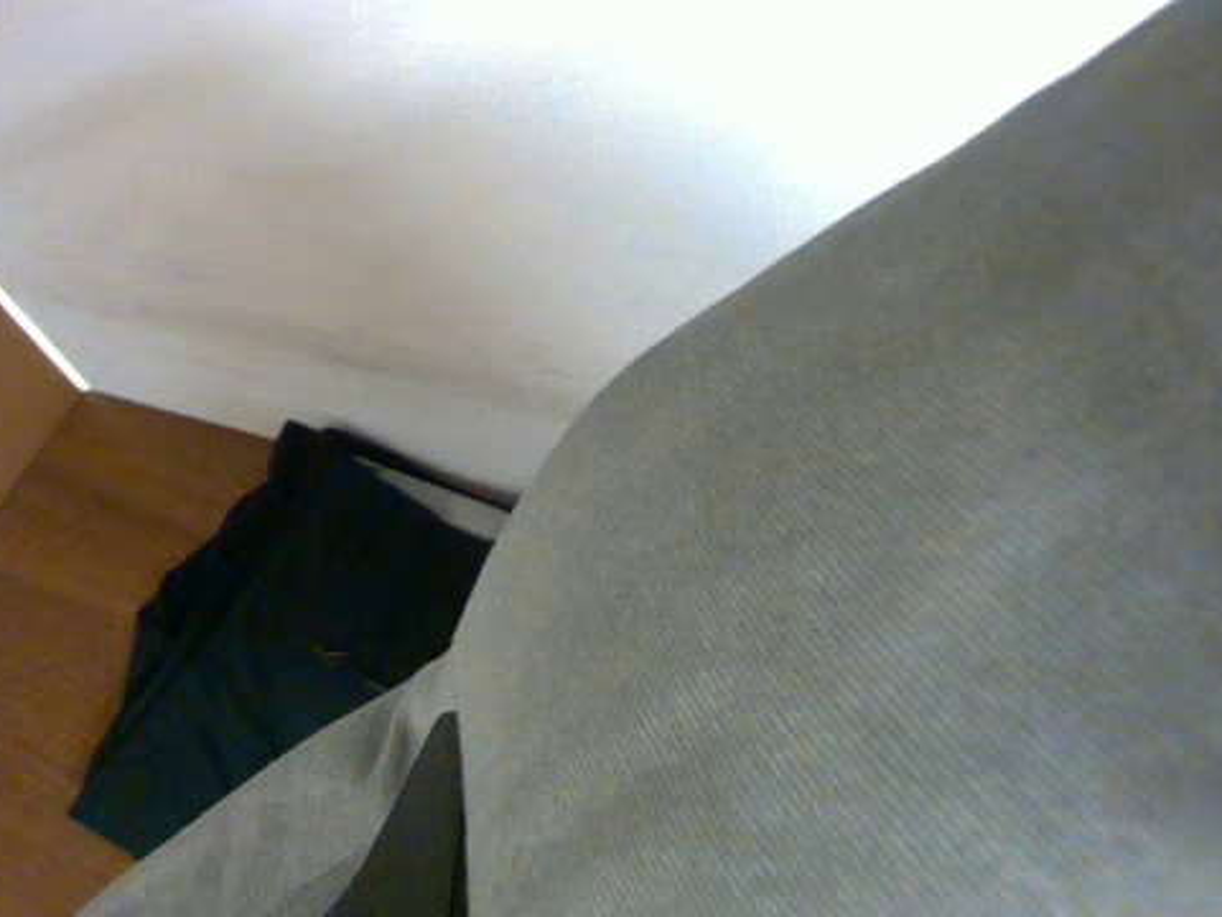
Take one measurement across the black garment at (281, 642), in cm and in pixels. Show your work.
True span ~ 25.0 cm
Opposite edges: (117, 845), (401, 495)
Span in the image = sqrt((401 - 117)**2 + (845 - 495)**2) = 451 px
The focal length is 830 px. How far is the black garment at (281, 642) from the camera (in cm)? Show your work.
Depth = focal length * true span / span in the image = 830 * 25.0 / 451 = 46.0 cm
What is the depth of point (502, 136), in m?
0.30
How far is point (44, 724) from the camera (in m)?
0.50
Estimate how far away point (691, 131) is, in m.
0.27
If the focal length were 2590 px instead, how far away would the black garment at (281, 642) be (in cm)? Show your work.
Depth = focal length * true span / span in the image = 2590 * 25.0 / 451 = 143.6 cm
